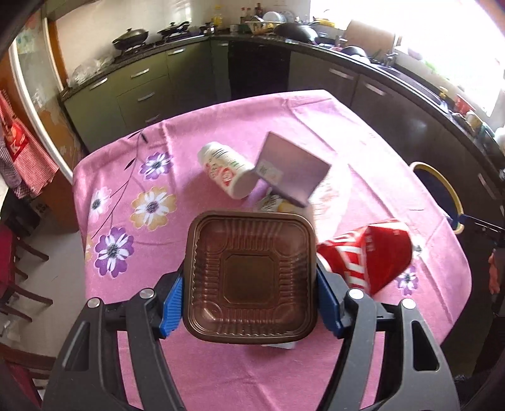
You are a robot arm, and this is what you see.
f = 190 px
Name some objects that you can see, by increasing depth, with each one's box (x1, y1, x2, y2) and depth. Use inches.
- red paper cup: [317, 219, 412, 295], 5.9 in
- white plastic bottle: [198, 142, 259, 199], 8.5 in

